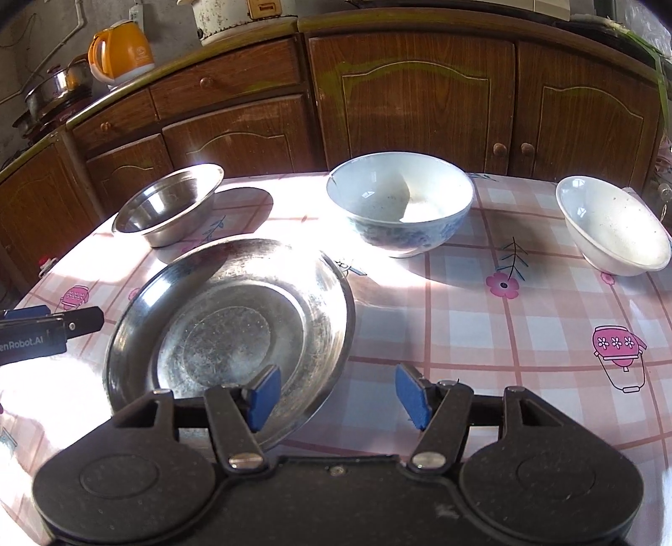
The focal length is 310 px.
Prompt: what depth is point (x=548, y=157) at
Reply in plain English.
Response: From the viewpoint of this photo, point (x=548, y=157) is 0.470m away.

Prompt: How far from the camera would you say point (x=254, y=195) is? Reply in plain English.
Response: Seen from the camera, point (x=254, y=195) lies at a depth of 0.405m.

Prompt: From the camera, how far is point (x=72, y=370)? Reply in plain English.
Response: Point (x=72, y=370) has a depth from the camera of 0.237m.

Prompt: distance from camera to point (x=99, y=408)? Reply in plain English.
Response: Along the camera's viewing axis, point (x=99, y=408) is 0.206m out.

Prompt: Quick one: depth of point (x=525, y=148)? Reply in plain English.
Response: The distance between the lens and point (x=525, y=148) is 0.464m.

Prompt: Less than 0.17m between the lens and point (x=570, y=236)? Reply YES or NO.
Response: NO

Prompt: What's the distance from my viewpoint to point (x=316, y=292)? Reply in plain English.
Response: The picture puts point (x=316, y=292) at a depth of 0.242m.

